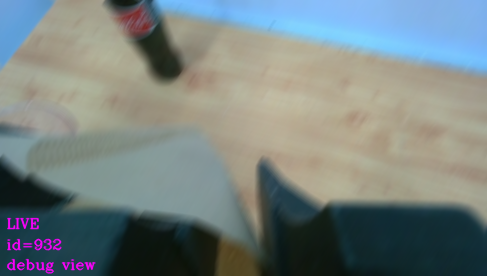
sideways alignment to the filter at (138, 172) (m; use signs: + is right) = -0.032
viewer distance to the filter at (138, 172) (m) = 0.091
